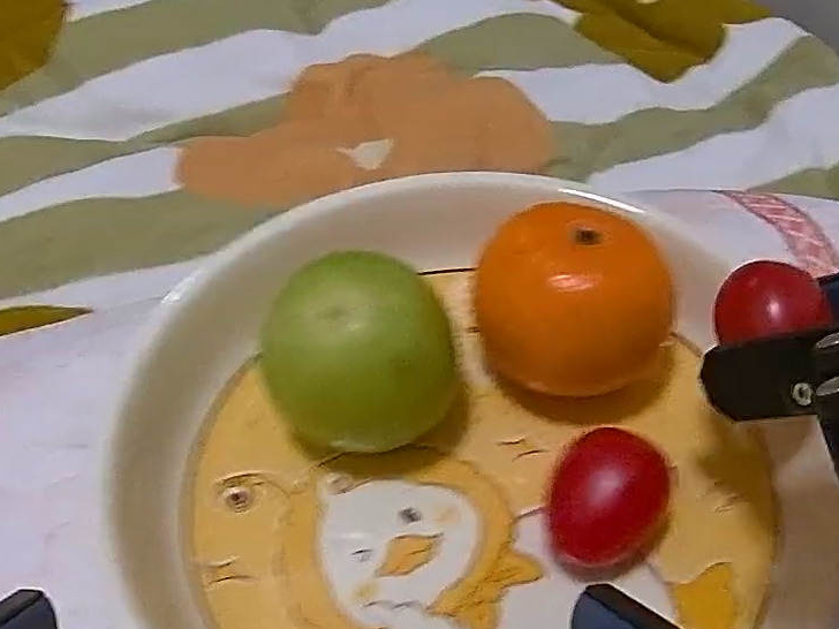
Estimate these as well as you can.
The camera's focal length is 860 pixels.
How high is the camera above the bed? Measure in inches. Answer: It's 7.7 in up.
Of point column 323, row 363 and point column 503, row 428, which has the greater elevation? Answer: It's point column 323, row 363.
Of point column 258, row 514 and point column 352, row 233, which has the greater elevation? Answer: It's point column 352, row 233.
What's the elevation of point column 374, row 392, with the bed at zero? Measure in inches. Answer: Its height is 1.2 in.
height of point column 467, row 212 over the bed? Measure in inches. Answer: It's 0.8 in up.
